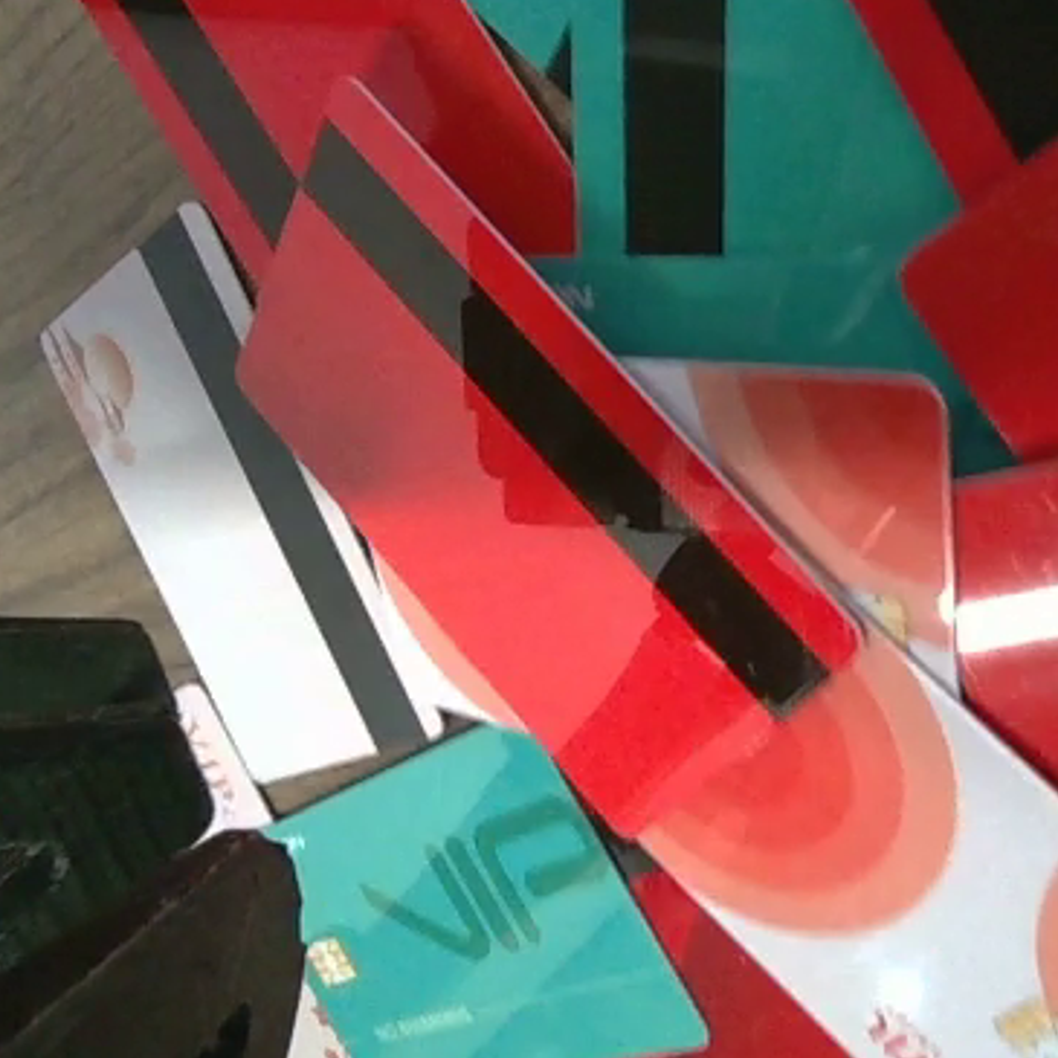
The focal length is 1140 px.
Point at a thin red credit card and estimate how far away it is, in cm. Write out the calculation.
Location: (598, 575)
Edges: (284, 234), (754, 746)
Span in pixels = sqrt((754 - 284)^2 + (746 - 234)^2) = 695 px
Physical span ≈ 8.6 cm
Distance from the camera = focal length * physical span / span in pixels = 1140 * 8.6 / 695 = 14.1 cm
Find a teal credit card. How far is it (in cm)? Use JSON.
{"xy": [482, 952], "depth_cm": 17.7}
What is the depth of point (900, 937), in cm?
12.9
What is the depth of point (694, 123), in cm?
11.8
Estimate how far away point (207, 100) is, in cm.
15.4
